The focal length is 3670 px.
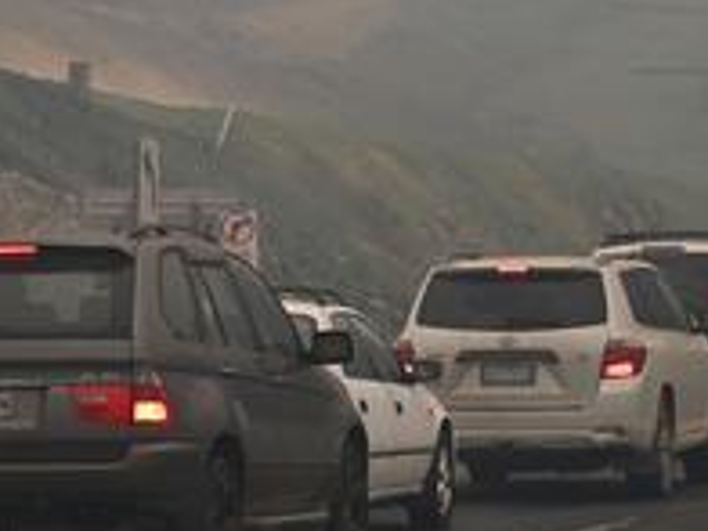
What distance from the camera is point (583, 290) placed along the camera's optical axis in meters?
28.6

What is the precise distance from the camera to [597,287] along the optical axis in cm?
2852

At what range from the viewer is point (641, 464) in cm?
2854

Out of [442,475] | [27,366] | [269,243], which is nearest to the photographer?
[27,366]

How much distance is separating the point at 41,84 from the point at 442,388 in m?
45.1

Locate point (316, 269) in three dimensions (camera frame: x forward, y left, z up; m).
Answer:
(68.85, 0.71, -0.07)

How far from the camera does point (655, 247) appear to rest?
3487 centimetres

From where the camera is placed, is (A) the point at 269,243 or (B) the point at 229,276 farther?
(A) the point at 269,243

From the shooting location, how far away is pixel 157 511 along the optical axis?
18.1 meters

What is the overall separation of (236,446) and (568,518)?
27.5 feet

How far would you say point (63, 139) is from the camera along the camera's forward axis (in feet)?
227

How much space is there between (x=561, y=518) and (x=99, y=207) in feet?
50.0

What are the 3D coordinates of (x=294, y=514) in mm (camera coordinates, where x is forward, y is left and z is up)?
(20041, 325, -1357)

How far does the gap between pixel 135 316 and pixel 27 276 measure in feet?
2.02

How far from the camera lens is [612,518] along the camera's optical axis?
26767mm

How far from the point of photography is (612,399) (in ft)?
92.5

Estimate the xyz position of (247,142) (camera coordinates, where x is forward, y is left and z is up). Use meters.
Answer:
(77.87, 2.26, 2.61)

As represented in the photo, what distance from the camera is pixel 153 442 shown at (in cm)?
1803

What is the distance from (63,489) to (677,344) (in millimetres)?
12179

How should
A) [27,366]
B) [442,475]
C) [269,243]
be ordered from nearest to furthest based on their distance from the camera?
[27,366]
[442,475]
[269,243]

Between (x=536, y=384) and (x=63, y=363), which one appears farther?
(x=536, y=384)

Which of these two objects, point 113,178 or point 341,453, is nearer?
point 341,453

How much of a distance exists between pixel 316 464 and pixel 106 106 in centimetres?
5563
